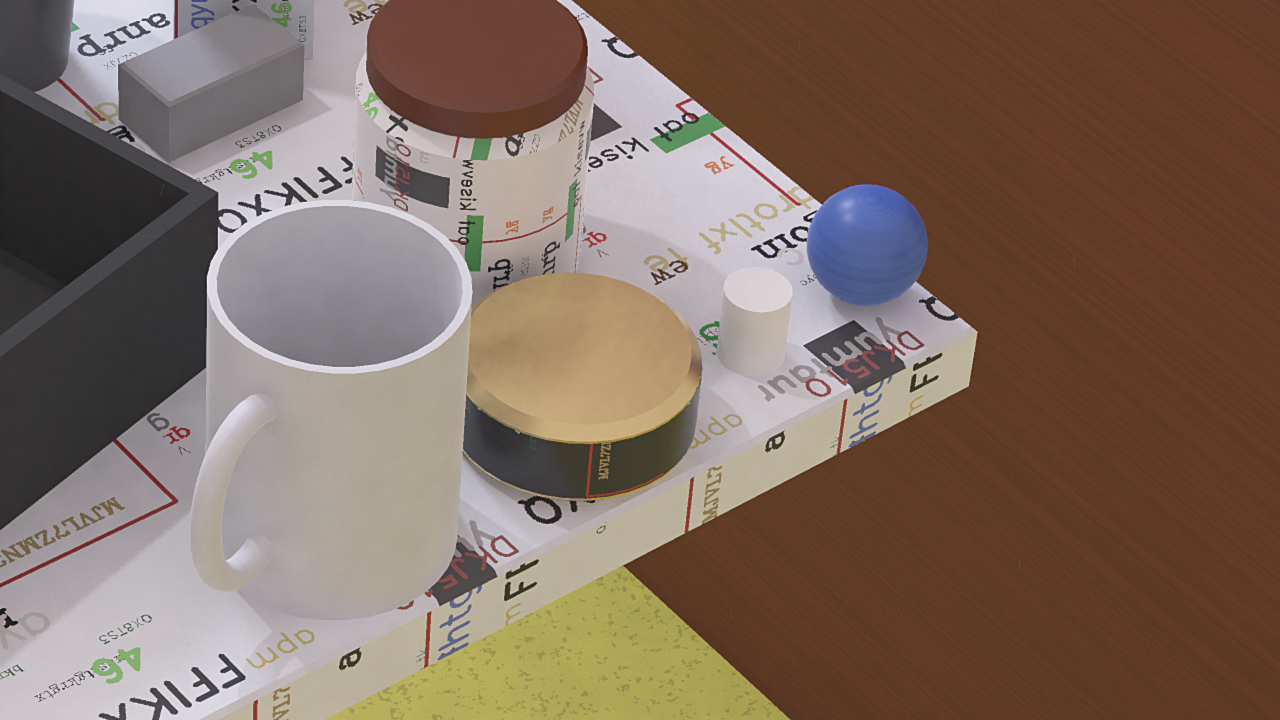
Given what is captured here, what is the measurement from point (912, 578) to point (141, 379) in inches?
27.94

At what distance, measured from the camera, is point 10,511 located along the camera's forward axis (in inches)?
57.43

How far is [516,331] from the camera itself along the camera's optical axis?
149.8cm

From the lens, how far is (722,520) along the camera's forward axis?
2.246 meters

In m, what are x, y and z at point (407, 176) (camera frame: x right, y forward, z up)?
(-0.079, 1.507, 0.062)

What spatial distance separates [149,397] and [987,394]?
611mm

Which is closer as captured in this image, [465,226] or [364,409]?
[364,409]

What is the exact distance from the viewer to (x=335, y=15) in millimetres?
1677

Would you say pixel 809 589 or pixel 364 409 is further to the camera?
pixel 809 589

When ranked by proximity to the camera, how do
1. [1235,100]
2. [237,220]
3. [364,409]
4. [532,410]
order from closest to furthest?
[364,409] < [532,410] < [237,220] < [1235,100]

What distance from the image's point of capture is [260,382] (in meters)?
1.378

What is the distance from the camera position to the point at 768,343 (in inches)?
60.34

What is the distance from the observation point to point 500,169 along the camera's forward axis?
1.499 m

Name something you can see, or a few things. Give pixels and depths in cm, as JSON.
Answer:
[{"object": "mug", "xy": [327, 443], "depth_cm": 138.6}, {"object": "cylinder", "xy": [754, 321], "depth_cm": 152.5}]

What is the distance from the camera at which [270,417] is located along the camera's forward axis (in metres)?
1.379

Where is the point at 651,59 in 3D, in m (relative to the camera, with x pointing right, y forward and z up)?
(0.006, 2.133, 0.145)

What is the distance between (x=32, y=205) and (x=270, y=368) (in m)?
0.197

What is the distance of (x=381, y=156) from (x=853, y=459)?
0.657 m
